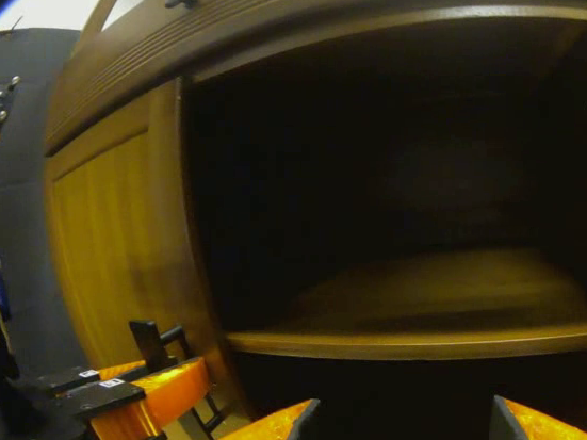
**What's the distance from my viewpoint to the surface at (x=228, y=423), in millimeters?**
The surface at (x=228, y=423) sits about 253 mm away.

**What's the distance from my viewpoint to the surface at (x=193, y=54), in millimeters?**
The surface at (x=193, y=54) sits about 221 mm away.

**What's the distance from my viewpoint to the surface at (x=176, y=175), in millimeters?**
The surface at (x=176, y=175) sits about 234 mm away.

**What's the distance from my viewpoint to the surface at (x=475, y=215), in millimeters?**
The surface at (x=475, y=215) sits about 447 mm away.

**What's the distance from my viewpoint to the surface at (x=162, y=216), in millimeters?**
The surface at (x=162, y=216) sits about 244 mm away.

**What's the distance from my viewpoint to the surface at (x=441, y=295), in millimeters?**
The surface at (x=441, y=295) sits about 258 mm away.

